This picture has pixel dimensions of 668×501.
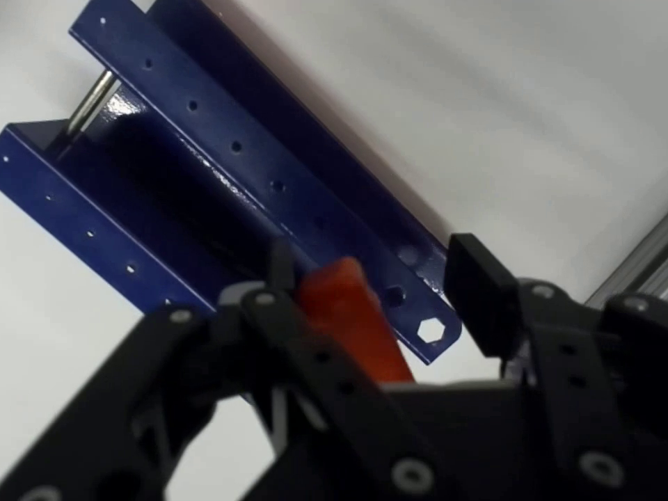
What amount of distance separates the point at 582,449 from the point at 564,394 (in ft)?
0.042

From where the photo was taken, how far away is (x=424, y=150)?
30.6cm

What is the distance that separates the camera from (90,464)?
7.4 centimetres

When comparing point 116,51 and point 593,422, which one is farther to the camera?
point 116,51

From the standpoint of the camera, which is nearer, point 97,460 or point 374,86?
point 97,460

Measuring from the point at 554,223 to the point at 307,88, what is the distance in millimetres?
166

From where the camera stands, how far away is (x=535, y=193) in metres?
0.309

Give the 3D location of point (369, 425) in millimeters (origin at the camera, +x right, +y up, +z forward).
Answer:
(5, -27, 78)

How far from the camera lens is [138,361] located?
0.097 metres

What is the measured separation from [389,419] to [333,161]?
8.13 inches

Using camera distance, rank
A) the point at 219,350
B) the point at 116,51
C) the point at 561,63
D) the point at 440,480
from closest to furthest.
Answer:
the point at 440,480 → the point at 219,350 → the point at 116,51 → the point at 561,63

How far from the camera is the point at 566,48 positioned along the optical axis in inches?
11.42

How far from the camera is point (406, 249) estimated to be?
0.281 m

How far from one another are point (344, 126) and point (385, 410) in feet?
0.794

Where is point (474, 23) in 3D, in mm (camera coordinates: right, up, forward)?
(78, 126, 289)

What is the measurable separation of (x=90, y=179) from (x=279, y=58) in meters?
0.130

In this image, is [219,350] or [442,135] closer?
[219,350]

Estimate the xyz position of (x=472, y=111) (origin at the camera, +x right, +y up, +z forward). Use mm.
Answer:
(80, 80, 301)

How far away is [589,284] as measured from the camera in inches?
12.49

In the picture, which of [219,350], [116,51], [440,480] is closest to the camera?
[440,480]

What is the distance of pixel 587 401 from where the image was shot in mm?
86

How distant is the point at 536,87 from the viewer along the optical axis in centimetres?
29.6

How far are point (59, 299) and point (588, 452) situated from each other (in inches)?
12.46
